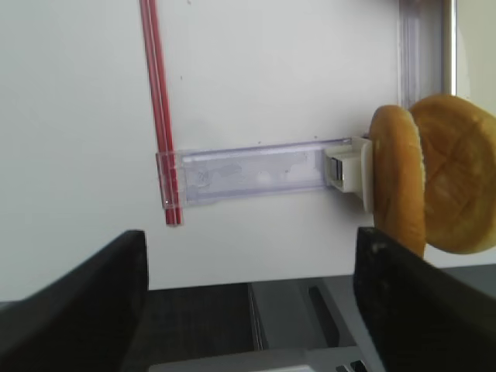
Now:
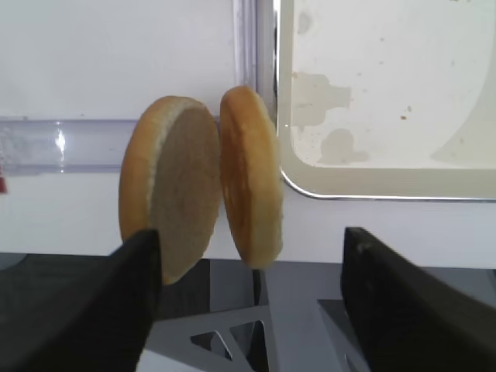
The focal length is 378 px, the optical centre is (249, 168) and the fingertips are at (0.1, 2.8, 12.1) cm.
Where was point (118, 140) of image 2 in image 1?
[293, 162]
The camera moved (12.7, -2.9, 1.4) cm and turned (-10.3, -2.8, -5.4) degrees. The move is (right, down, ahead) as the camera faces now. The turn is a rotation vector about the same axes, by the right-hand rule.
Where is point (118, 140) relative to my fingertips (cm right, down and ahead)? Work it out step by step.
Same point in image 1: (293, 162)
Lens distortion: small
With the camera's turn undone = (293, 162) rotated by (10.3, 2.8, 5.4) degrees = (316, 98)
Parallax in x = 316 - 118 = 198 px
Pixels from centre = 316 - 249 = 67 px
Depth = (focal length * move right - pixels from centre * move ahead) / parallax = (378 * 12.7 - 67 * 1.4) / 198 = (4800.6 - 93.8) / 198 = 4706.8 / 198 = 23.8 cm
Right of the camera = (x - centre x) * depth / focal length = (118 - 249) * 23.8 / 378 = -8.2 cm
Down from the camera = (y - centre y) * depth / focal length = (140 - 168) * 23.8 / 378 = -1.8 cm
From the fingertips = (right, down, depth) - fingertips = (-8.2, -1.8, 23.8) - (0.1, 2.8, 12.1) = (-8.3, -4.6, 11.7) cm
Is that point where the fingertips would close? no
